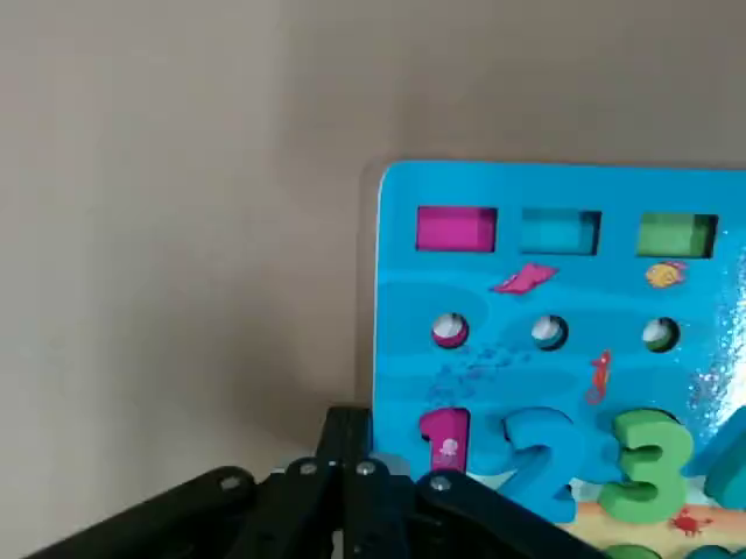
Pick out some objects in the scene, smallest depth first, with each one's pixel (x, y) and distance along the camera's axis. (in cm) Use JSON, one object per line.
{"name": "blue puzzle piece", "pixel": [565, 232], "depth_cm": 13.4}
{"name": "green puzzle piece", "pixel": [661, 234], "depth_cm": 13.5}
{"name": "blue puzzle board", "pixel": [611, 332], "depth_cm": 13.7}
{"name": "blue number two", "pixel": [556, 446], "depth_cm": 13.9}
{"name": "green number three", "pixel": [654, 454], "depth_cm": 14.0}
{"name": "magenta number one", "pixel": [447, 429], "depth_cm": 14.2}

